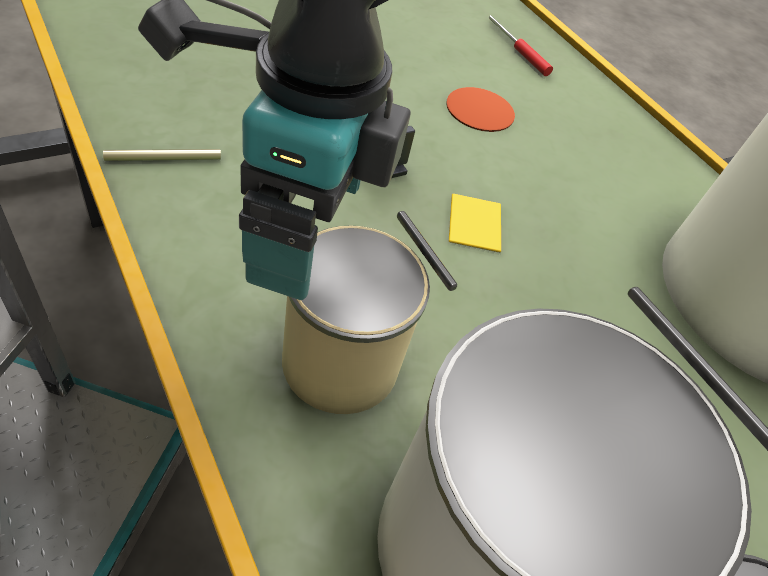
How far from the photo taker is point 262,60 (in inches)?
12.04

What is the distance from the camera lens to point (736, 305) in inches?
24.90

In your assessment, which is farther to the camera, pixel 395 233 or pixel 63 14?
pixel 63 14

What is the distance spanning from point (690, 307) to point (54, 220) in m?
1.640

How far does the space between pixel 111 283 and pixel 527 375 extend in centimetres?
148.8

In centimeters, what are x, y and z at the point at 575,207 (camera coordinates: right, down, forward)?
(24.2, -10.2, 78.4)

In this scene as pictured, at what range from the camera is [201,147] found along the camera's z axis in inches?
28.97

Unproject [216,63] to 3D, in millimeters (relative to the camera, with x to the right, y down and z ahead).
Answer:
(-229, -307, 846)

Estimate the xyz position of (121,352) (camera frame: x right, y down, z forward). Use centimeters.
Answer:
(-63.7, 15.7, 150.4)

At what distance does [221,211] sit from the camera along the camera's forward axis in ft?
2.222

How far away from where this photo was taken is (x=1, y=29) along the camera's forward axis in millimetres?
2217

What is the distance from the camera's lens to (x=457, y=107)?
871mm

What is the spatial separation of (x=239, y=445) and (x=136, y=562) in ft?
2.947

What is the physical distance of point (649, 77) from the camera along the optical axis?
280.7cm

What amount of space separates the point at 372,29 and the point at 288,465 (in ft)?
1.180

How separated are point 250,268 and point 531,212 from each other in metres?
0.483

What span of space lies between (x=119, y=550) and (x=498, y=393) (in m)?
1.015

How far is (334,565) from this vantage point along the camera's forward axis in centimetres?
47.0

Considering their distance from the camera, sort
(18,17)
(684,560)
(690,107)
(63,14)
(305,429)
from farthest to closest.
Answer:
(690,107) → (18,17) → (63,14) → (305,429) → (684,560)

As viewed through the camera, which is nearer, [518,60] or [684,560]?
[684,560]

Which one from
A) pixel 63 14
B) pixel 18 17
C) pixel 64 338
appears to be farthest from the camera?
pixel 18 17

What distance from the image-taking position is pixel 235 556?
0.451 meters

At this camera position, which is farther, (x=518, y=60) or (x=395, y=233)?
(x=518, y=60)
